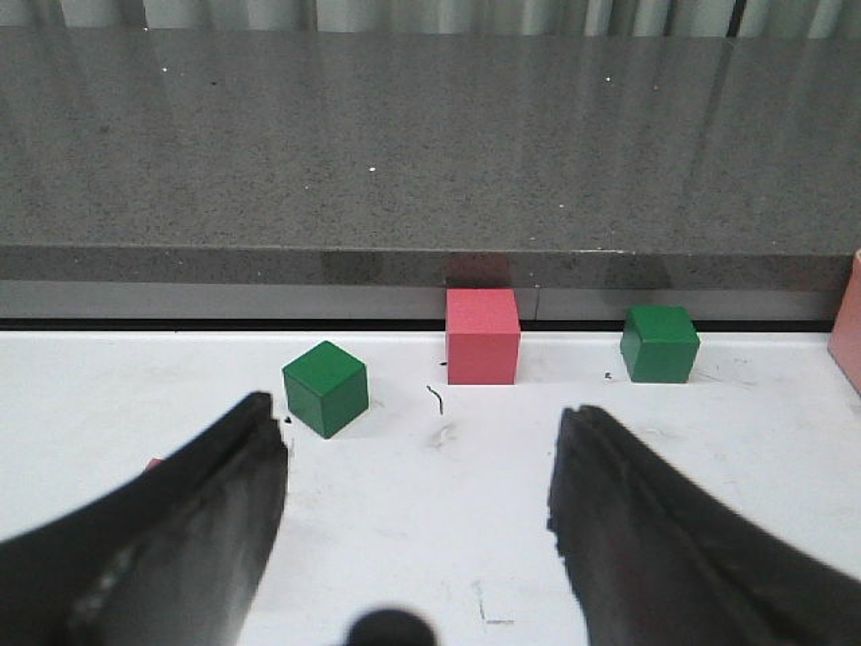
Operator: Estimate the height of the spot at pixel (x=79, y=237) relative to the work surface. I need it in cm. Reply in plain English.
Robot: Its height is 9.4 cm.
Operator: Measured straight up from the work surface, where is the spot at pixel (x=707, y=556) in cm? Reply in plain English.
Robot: Its height is 34.5 cm.
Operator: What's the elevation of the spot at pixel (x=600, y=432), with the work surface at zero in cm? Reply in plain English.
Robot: Its height is 33.4 cm.
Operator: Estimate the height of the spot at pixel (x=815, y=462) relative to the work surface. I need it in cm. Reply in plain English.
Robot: Its height is 0.0 cm.
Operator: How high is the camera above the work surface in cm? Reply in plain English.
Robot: The camera is at 41.1 cm.
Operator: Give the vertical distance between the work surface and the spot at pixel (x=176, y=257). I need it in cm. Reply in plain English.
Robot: Its height is 8.3 cm.
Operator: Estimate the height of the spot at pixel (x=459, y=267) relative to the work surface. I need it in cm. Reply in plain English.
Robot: Its height is 7.6 cm.
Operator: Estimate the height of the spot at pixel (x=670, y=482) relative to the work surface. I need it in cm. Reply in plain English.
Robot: Its height is 33.9 cm.
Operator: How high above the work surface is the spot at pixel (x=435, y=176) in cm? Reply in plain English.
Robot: Its height is 9.5 cm.
